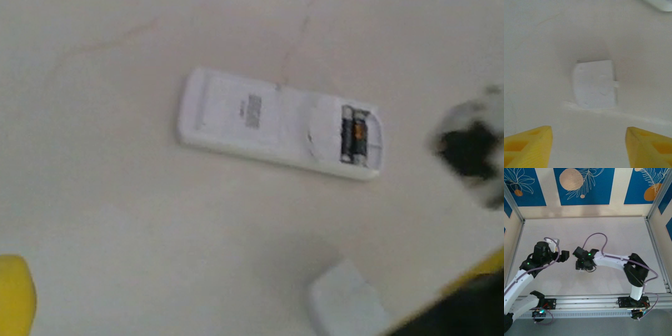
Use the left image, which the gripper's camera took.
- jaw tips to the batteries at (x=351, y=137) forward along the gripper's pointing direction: 0.226 meters
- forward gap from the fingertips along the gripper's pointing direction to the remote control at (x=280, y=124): 0.221 meters
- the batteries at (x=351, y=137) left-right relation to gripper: Right
